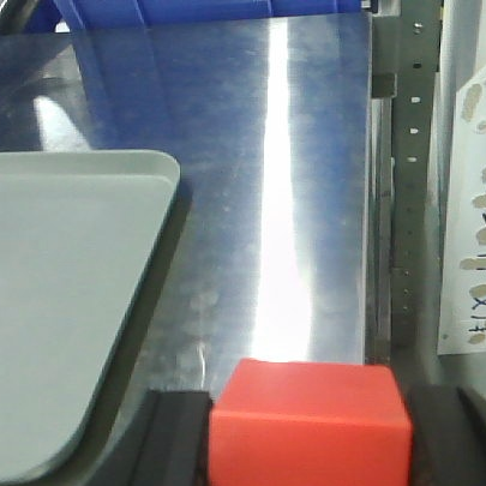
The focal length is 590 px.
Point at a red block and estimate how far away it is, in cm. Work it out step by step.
Pixel: (310, 461)
Edges: (208, 466), (409, 473)
Apparent size = √((409 - 208)² + (473 - 466)²) = 201 px
True size ≈ 3.2 cm
Distance = focal length × true size / apparent size = 590 × 3.2 / 201 = 9.4 cm
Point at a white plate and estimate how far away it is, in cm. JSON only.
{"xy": [37, 312], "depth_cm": 33.9}
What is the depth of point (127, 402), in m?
0.286
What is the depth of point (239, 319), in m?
0.316
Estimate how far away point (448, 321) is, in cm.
110.7
